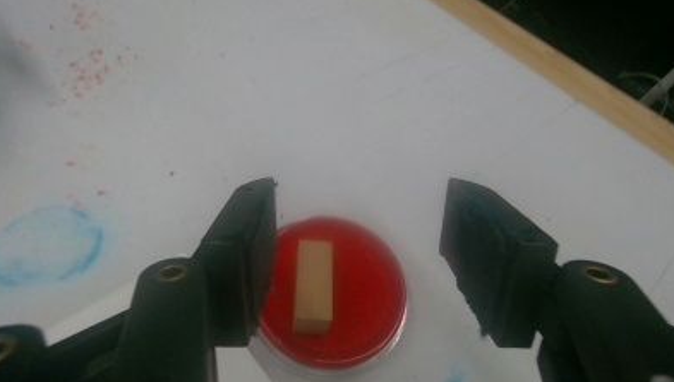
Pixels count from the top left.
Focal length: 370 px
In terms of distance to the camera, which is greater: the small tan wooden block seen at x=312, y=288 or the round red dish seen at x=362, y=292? The round red dish
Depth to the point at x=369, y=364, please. Approx. 17.5 cm
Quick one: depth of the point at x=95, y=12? Approx. 29.6 cm
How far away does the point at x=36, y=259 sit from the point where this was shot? Approx. 17.8 cm
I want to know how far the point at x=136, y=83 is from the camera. Approx. 25.8 cm
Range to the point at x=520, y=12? Approx. 170.4 cm
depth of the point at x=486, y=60 Approx. 34.9 cm
